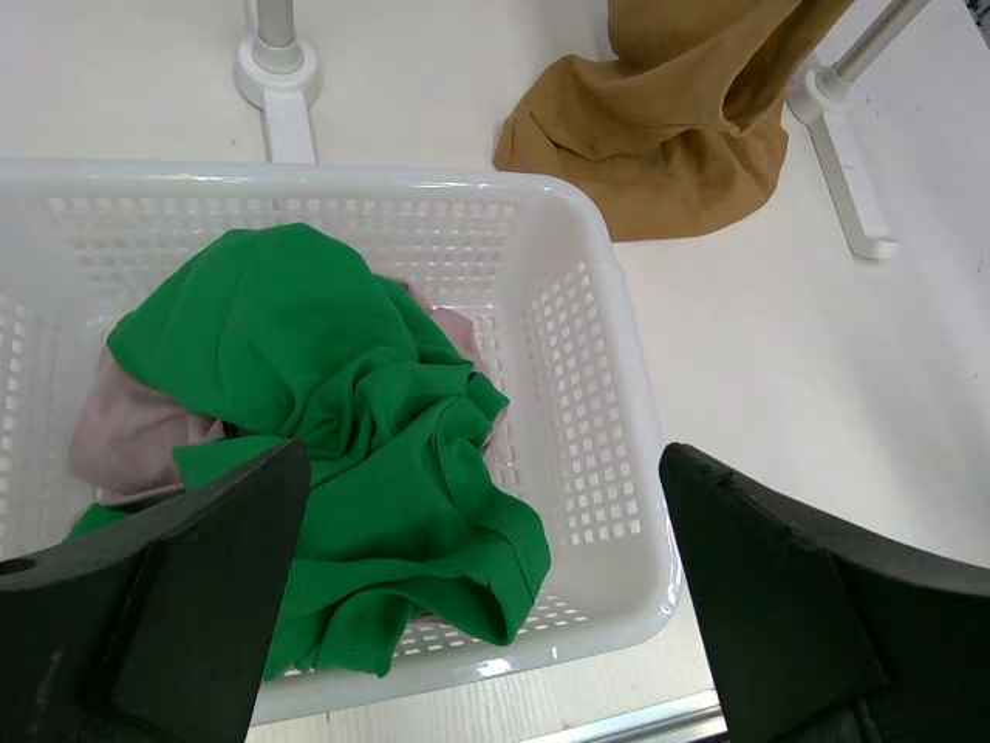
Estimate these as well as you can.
Which half of the picture (left or right) would you mask so that the part of the green garment at <273, 336> disappears? Answer: left
Suppose the arm on whichever side of the frame is closer handles the green garment at <273, 336>. Is that the left-side arm? Answer: yes
